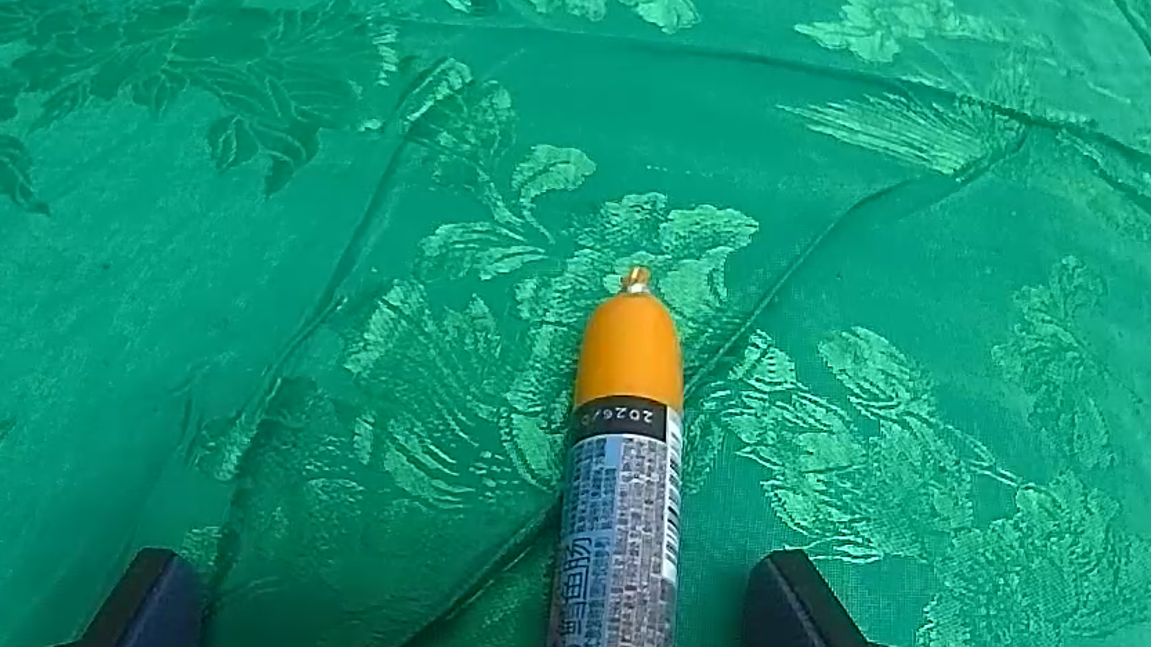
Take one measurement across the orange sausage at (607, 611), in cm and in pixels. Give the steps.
True span ≈ 1.6 cm
Endpoints: (550, 607), (674, 616)
Apparent span = √((674 − 550)² + (616 − 607)²) = 124 px
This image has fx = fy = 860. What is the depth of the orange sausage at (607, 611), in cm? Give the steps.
Distance = focal length × true span / apparent span = 860 × 1.6 / 124 = 11.1 cm
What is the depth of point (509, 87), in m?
0.194
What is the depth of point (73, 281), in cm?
16.0
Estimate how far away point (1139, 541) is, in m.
0.118
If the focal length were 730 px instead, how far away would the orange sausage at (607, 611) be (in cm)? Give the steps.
Distance = focal length × true span / apparent span = 730 × 1.6 / 124 = 9.4 cm
